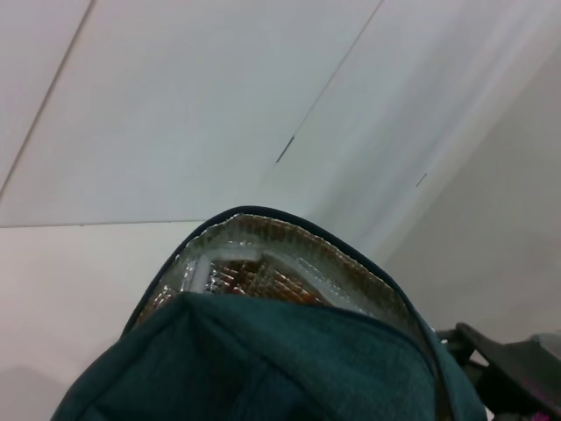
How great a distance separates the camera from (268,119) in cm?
64.8

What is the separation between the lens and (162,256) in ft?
1.88

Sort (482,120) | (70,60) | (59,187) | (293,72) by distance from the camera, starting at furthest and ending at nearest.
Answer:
1. (482,120)
2. (293,72)
3. (59,187)
4. (70,60)

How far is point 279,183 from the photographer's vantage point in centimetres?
79.4

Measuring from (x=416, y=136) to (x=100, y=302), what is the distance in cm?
85.4

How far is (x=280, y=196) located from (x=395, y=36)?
0.28 meters

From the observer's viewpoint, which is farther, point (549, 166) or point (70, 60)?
point (549, 166)

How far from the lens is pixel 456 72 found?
1.05 m

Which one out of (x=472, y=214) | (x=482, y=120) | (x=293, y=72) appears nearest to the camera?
(x=293, y=72)

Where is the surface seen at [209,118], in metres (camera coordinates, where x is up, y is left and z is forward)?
(0.099, 0.069, 0.560)

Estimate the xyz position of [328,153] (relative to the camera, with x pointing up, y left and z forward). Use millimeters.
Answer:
(95, -85, 848)

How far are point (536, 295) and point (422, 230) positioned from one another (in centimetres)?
40.1

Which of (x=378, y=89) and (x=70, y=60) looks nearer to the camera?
(x=70, y=60)

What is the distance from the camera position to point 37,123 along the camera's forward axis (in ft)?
1.35

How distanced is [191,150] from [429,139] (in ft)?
2.62

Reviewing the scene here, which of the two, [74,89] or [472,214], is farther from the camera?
[472,214]

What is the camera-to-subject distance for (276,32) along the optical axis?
0.55 meters

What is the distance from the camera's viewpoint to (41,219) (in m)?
0.49

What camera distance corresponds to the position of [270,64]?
0.58 metres

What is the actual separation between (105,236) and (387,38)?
0.46 m

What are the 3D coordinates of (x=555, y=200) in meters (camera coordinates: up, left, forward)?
(0.038, -0.868, 1.672)

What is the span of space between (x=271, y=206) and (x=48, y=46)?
48.8 centimetres

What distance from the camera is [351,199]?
1100 millimetres
